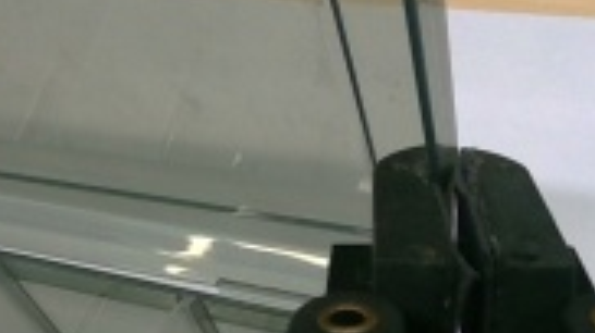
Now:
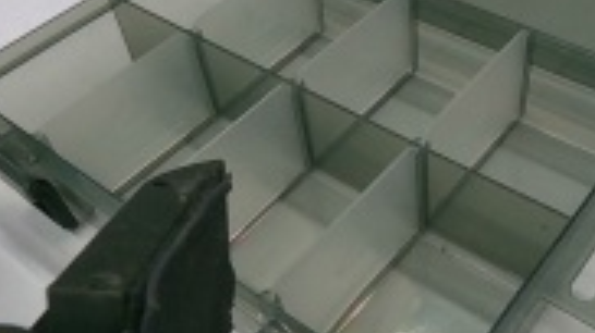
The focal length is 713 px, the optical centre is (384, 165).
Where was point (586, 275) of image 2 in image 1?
out of view
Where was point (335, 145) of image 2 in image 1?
out of view
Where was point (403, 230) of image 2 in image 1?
out of view
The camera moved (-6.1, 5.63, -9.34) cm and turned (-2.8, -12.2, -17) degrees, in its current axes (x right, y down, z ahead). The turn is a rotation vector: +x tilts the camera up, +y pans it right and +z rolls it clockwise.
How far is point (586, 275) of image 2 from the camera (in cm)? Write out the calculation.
Match in image 1: out of view, so can't triangulate
Depth ≈ 19.8 cm
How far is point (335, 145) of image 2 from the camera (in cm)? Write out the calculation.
Match in image 1: out of view, so can't triangulate
Depth ≈ 23.3 cm
